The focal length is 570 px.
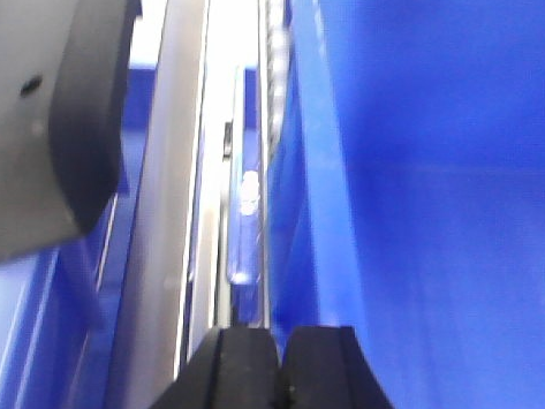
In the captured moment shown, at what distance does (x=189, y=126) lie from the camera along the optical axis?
0.425 metres

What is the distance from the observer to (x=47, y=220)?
0.199m

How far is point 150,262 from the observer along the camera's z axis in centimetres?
34.8

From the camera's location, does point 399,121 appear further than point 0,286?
Yes

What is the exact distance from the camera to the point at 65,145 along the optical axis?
20.8cm

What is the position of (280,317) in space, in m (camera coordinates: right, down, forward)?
(0.005, 0.063, 0.315)

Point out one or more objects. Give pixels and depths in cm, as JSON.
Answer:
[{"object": "dark grey block", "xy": [8, 99], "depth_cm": 23.1}]

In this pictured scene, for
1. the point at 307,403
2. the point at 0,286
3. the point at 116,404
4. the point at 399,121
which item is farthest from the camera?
the point at 399,121

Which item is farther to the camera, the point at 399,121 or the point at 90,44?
the point at 399,121

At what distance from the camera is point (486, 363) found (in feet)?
1.141

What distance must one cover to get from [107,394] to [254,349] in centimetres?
22.2

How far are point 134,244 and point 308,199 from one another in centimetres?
17.4

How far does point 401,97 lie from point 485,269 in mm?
130

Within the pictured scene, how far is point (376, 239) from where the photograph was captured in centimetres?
39.8

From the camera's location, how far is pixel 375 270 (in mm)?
382

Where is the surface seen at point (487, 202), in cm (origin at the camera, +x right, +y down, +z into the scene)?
(16.0, -0.2, 42.6)

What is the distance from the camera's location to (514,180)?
0.442 meters
